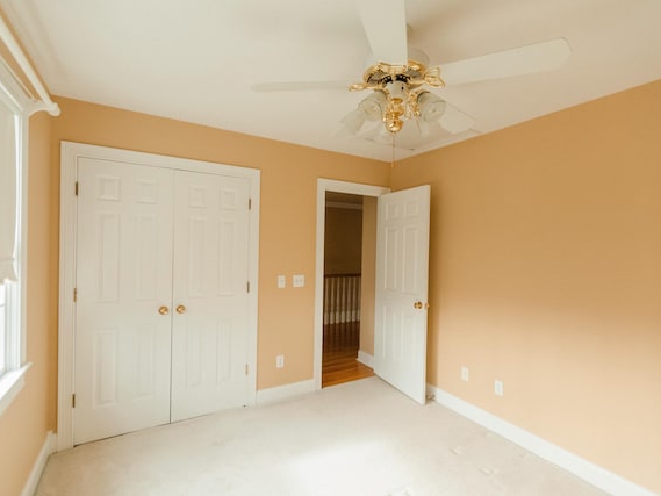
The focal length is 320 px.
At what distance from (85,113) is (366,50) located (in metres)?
2.02

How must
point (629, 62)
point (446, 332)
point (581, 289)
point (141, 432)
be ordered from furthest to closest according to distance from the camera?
point (446, 332), point (141, 432), point (581, 289), point (629, 62)

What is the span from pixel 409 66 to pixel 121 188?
2.18 meters

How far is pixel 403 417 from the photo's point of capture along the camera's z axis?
8.99ft

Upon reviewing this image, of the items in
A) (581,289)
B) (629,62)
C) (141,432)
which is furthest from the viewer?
(141,432)

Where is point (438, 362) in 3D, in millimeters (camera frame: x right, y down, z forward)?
(1039, 1102, 3073)

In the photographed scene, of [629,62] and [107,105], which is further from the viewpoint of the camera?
[107,105]

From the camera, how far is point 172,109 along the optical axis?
242 centimetres

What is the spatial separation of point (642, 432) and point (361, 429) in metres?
1.75

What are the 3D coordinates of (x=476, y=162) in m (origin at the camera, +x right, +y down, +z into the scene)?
(1.27, -0.74, 2.77)

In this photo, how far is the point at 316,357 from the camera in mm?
3259

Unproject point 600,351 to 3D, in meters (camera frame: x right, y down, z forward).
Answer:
(1.71, 0.66, 2.01)

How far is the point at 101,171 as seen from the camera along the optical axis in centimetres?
235

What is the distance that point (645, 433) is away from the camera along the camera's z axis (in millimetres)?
1815

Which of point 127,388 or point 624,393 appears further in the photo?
point 127,388

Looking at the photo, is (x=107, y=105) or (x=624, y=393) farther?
(x=107, y=105)

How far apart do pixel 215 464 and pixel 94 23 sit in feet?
8.35

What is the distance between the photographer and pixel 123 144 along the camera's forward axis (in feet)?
7.95

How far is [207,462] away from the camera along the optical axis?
214 cm

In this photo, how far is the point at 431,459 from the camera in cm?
219

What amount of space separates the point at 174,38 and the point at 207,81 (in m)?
0.40

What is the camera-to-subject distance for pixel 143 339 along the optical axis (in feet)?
8.21

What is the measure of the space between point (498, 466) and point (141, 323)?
2.74 metres
